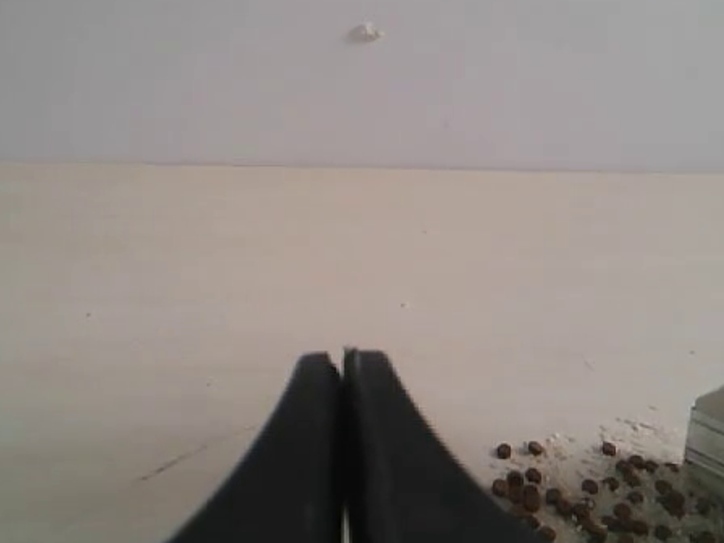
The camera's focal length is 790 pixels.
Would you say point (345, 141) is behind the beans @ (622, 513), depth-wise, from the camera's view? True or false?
true
